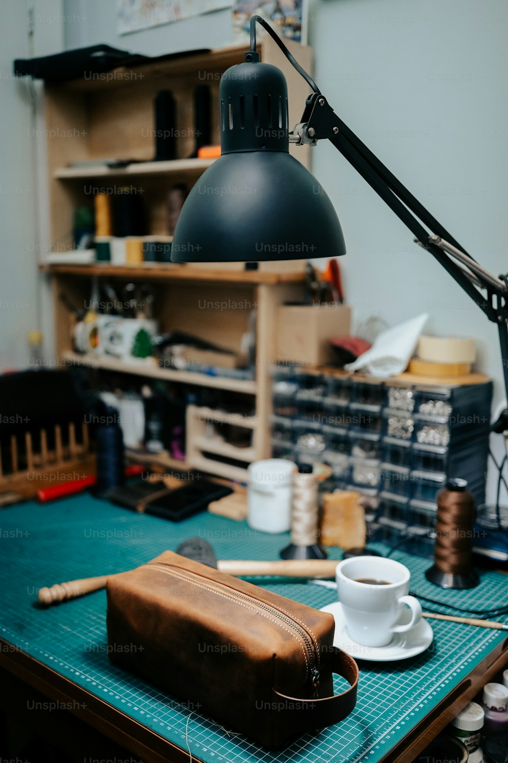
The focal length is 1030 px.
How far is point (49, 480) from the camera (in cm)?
191.0
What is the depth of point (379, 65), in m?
1.763
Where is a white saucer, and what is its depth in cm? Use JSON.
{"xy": [381, 652], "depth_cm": 133.4}
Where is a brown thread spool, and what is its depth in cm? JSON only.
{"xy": [454, 538], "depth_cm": 151.9}
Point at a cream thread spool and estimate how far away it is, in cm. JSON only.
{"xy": [304, 518], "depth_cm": 163.2}
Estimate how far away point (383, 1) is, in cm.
173.3
